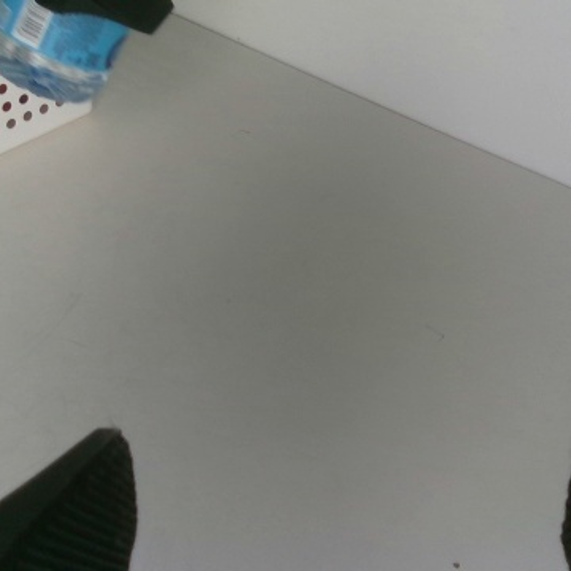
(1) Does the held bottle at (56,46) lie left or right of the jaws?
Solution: left
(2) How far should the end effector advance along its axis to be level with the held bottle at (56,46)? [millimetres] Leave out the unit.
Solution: 275
